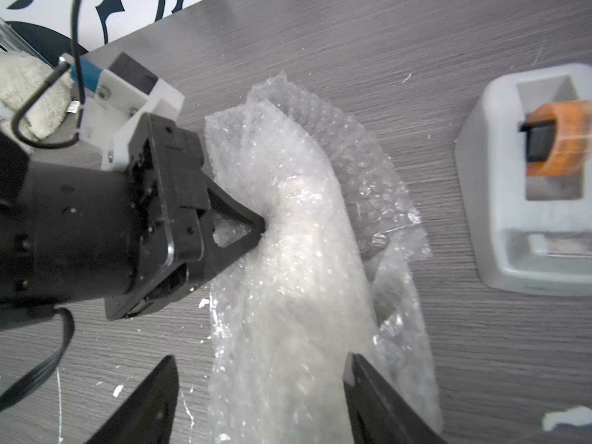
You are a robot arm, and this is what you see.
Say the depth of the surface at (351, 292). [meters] Estimated at 0.134 meters.
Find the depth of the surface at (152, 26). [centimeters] 47.6 centimeters.
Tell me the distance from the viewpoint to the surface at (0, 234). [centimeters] Depth: 6.4 centimeters.
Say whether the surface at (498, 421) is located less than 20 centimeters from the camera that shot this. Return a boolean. True
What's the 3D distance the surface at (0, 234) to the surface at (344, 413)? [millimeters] It's about 136 millimeters.
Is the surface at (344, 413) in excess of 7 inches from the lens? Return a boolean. False
